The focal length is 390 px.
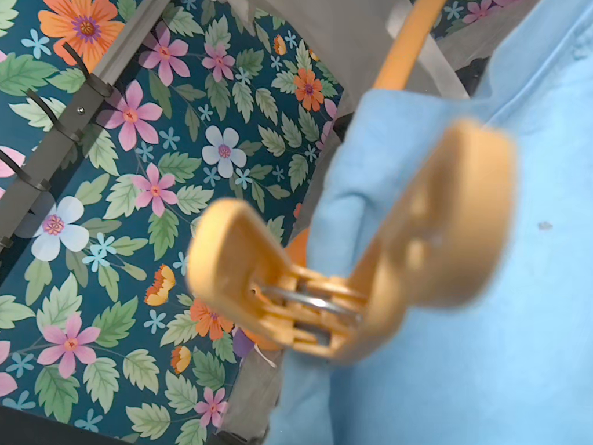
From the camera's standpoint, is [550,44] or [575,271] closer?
[575,271]

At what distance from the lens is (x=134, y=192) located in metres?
0.590

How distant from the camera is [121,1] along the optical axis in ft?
1.951

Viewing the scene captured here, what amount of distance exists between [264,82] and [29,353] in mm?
577

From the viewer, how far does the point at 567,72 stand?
11.3 centimetres

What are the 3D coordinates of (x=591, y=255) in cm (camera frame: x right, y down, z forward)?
(7.0, 0.8, 9.3)

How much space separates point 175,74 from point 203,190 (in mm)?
185

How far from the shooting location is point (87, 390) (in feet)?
1.685

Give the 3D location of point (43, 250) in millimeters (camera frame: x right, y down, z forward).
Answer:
(-331, 35, 504)

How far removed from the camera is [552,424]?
85mm

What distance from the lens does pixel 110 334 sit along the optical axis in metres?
0.541

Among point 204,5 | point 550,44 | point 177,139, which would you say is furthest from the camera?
point 204,5

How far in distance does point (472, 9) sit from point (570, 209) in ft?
2.520

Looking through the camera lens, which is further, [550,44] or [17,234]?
[17,234]

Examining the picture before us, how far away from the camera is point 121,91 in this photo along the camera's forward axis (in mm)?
597

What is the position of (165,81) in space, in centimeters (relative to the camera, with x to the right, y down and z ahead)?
(-21.6, -21.5, 64.6)

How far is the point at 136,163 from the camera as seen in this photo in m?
0.598

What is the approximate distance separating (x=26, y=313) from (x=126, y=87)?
13.10 inches

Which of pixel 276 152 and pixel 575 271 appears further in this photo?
pixel 276 152

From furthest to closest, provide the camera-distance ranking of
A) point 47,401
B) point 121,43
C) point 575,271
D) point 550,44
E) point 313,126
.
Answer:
1. point 313,126
2. point 121,43
3. point 47,401
4. point 550,44
5. point 575,271

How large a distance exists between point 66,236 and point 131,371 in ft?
0.653

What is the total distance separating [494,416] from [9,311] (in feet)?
1.828

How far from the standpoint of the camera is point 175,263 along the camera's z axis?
616 millimetres
